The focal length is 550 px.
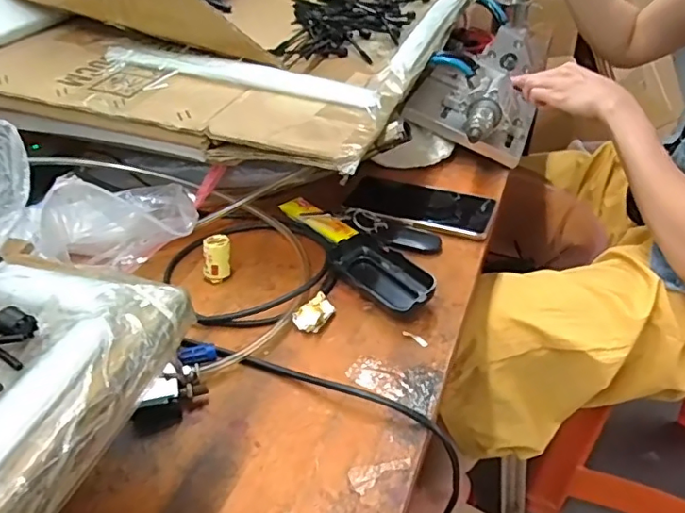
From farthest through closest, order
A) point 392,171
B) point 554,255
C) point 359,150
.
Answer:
point 554,255
point 392,171
point 359,150

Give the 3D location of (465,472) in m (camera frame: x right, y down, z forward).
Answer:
(0.200, 0.352, 0.900)

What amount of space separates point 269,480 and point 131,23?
552mm

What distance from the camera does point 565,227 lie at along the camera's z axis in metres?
0.961

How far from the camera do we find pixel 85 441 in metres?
0.254

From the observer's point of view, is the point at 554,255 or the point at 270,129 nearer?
the point at 270,129

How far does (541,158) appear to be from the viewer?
3.426ft

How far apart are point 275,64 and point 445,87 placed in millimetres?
261

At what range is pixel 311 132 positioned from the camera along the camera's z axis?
510mm

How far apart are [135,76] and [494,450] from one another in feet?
1.998

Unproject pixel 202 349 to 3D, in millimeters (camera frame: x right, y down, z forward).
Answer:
(-113, 75, 448)

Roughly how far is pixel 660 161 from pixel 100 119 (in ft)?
2.010

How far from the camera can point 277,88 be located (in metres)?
0.581

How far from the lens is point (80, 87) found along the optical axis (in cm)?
59.3

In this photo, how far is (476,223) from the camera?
2.299 feet

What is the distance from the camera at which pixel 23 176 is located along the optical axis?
0.325m

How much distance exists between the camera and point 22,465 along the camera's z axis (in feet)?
0.761

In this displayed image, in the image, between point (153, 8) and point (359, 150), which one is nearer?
point (359, 150)

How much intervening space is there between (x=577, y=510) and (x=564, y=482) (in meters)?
0.070

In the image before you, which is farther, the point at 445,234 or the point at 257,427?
the point at 445,234

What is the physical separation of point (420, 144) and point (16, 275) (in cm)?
49.7

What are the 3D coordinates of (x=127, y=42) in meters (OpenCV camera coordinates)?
(-0.254, -0.253, 0.656)

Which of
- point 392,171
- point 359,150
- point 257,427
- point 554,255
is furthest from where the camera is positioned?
point 554,255
